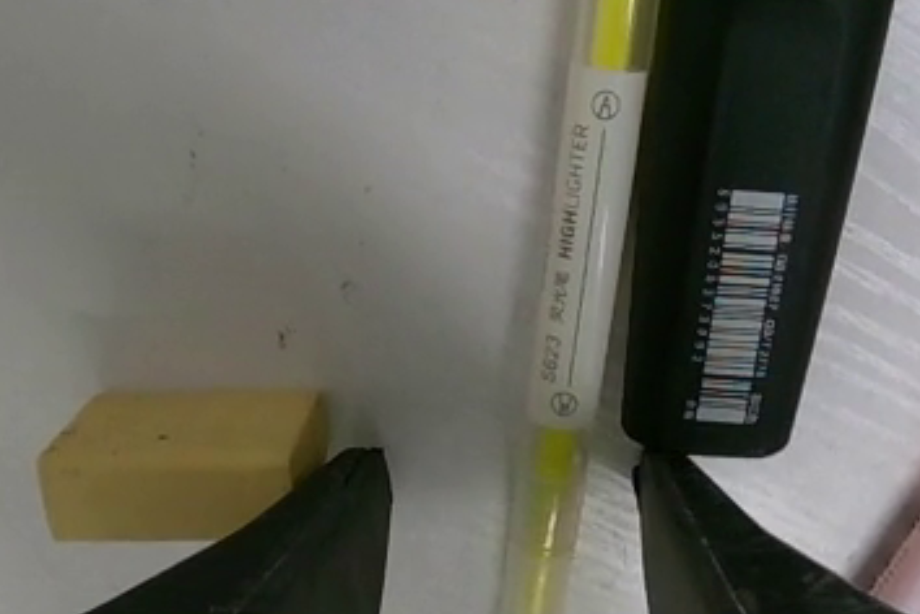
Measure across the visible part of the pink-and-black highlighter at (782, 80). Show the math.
Physical size ≈ 2.6 cm
Opposite edges: (654, 61), (872, 94)
Apparent size = √((872 - 654)² + (94 - 61)²) = 220 px
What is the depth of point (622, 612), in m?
0.16
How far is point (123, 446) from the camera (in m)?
0.13
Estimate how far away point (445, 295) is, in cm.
14.1
